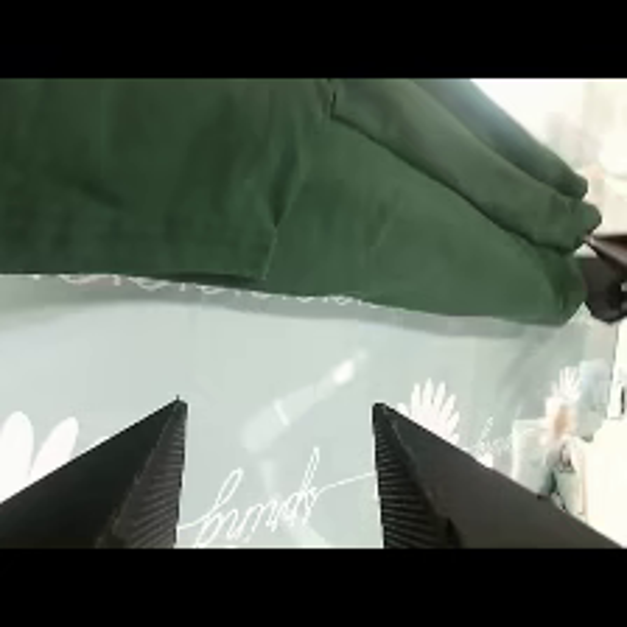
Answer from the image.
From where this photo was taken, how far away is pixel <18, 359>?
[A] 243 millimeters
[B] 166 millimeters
A
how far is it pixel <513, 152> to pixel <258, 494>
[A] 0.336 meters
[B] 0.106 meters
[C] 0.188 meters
A
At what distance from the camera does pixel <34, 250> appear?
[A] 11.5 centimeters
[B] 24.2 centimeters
B
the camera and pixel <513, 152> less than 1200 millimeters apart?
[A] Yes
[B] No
A
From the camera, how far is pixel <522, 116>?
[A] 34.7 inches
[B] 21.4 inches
B
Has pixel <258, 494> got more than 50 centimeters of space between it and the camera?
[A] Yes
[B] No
B
